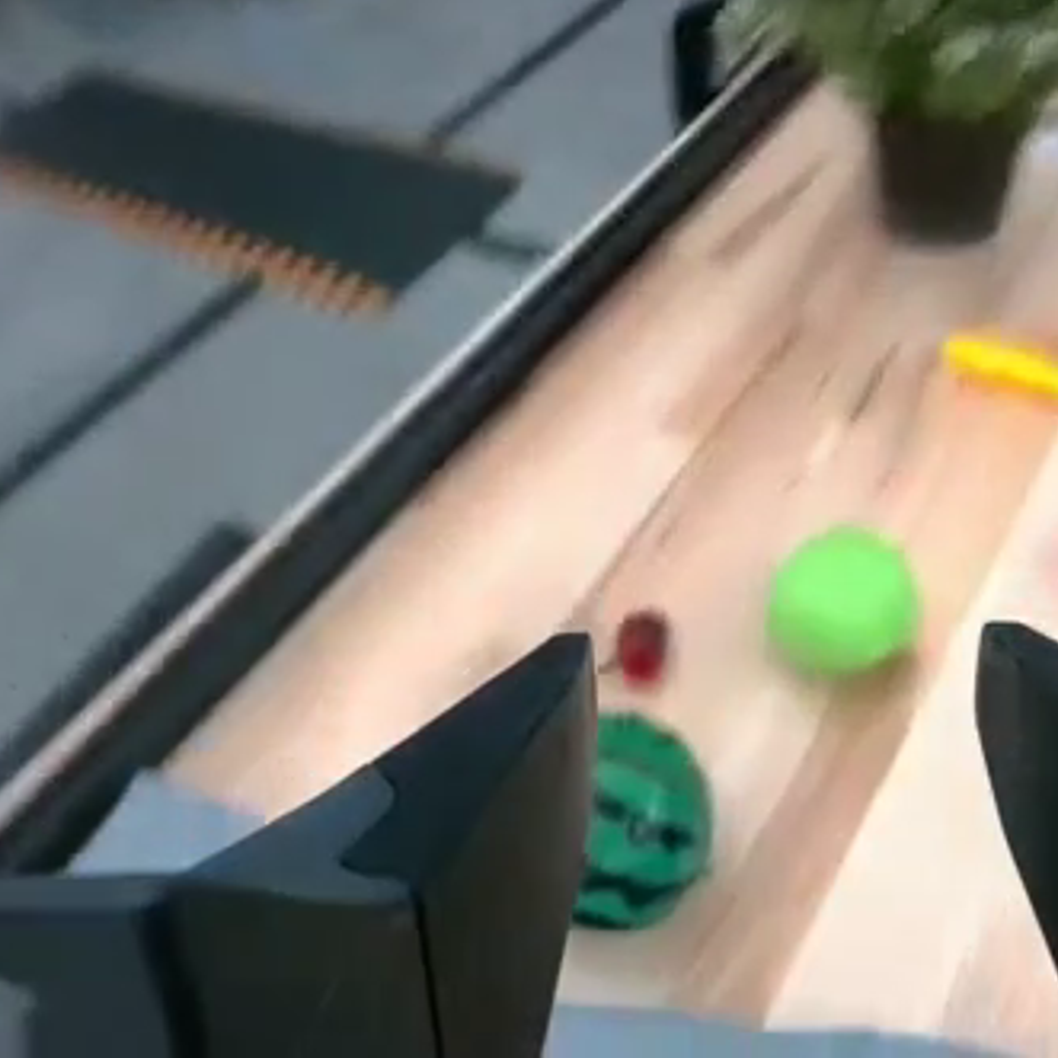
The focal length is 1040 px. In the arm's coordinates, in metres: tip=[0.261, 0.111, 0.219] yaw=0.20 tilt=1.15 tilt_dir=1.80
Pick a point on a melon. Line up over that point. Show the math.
Melon: pixel (637, 813)
Where the gripper would land: below the picture
Error right in the picture ≈ -0.036 m
Error up in the picture ≈ 0.078 m
Picture right, in the arm's axes = (cos(yaw), sin(yaw)) = (cos(0.20), sin(0.20)) = (0.980, 0.199)
Picture up, in the arm's axes = (-sin(yaw), cos(yaw)) = (-0.199, 0.980)
Move = error right × picture right + error up × picture up = -0.036 × (0.980, 0.199) + 0.078 × (-0.199, 0.980) = (-0.051, 0.069) m
Target = tip + move = (0.261, 0.111) + (-0.051, 0.069) = (0.210, 0.180) m
Length of the move = √((-0.051)² + 0.069²) = 0.086 m
Lined up before moving (within 0.02 m)? 0.086 ≥ 0.02, so no
